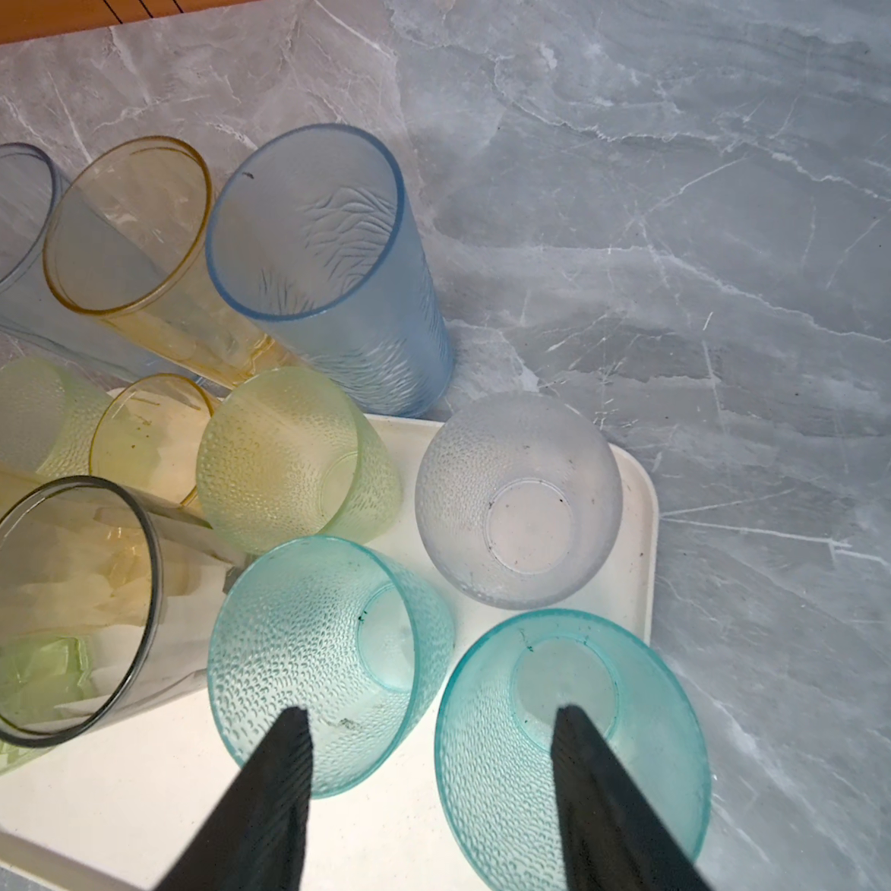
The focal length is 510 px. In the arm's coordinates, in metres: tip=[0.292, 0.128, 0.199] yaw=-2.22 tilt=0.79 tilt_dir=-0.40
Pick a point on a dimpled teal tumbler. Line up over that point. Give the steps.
Dimpled teal tumbler: pixel (333, 631)
Going straight down, the gripper lands at: (491, 679)
Gap right in the picture ≈ -0.094 m
Gap up in the picture ≈ 0.009 m
Picture right, in the arm's axes = (cos(yaw), sin(yaw)) = (cos(-2.22), sin(-2.22)) = (-0.605, -0.797)
Picture up, in the arm's axes = (-sin(yaw), cos(yaw)) = (0.797, -0.605)
Move = gap right × picture right + gap up × picture up = -0.094 × (-0.605, -0.797) + 0.009 × (0.797, -0.605) = (0.064, 0.069) m
New position = tip + move = (0.292, 0.128) + (0.064, 0.069) = (0.356, 0.197) m
Distance to move = √(0.064² + 0.069²) = 0.094 m
Already lined up (within 0.02 m)? 0.094 ≥ 0.02, so no
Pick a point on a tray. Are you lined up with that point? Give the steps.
Tray: pixel (90, 818)
Going straight down, the gripper lands at: (491, 679)
Gap right in the picture ≈ -0.251 m
Gap up in the picture ≈ -0.089 m
Picture right, in the arm's axes = (cos(yaw), sin(yaw)) = (cos(-2.22), sin(-2.22)) = (-0.605, -0.797)
Picture up, in the arm's axes = (-sin(yaw), cos(yaw)) = (0.797, -0.605)
Move = gap right × picture right + gap up × picture up = -0.251 × (-0.605, -0.797) + (-0.089) × (0.797, -0.605) = (0.081, 0.254) m
New position = tip + move = (0.292, 0.128) + (0.081, 0.254) = (0.373, 0.382) m
Distance to move = √(0.081² + 0.254²) = 0.267 m
Lined up (within 0.02 m)? 0.267 ≥ 0.02, so no
